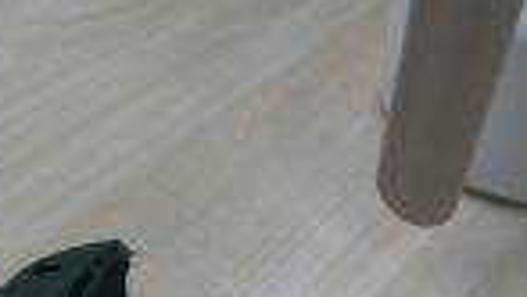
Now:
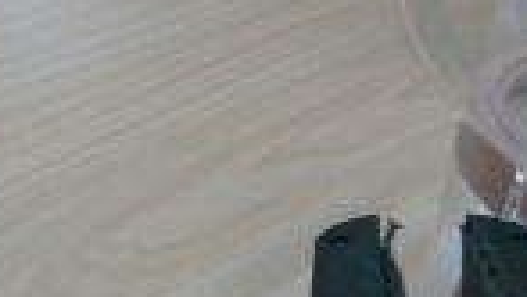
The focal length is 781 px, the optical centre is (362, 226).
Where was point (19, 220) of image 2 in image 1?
out of view
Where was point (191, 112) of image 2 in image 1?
out of view
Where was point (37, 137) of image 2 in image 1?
out of view
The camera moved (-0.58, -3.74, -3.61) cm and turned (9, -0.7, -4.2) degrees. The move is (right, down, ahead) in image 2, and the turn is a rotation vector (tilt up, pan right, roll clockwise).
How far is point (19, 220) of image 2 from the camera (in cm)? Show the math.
Same point in image 1: out of view, so can't triangulate
Estimated depth ≈ 26.7 cm
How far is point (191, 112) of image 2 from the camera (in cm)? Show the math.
Same point in image 1: out of view, so can't triangulate
Estimated depth ≈ 32.8 cm
